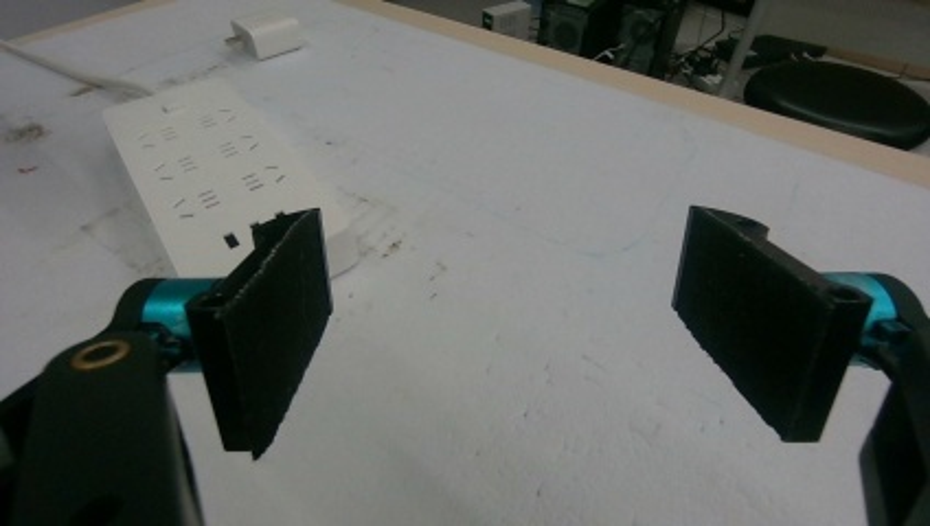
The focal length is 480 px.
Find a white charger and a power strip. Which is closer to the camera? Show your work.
White charger: at (266, 31), depth ≈ 44.2 cm
Power strip: at (220, 176), depth ≈ 28.0 cm
Depths: 28.0 < 44.2
Closer to the camera: power strip
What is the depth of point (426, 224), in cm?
29.5
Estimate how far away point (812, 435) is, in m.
0.08
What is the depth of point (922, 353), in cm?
6.8
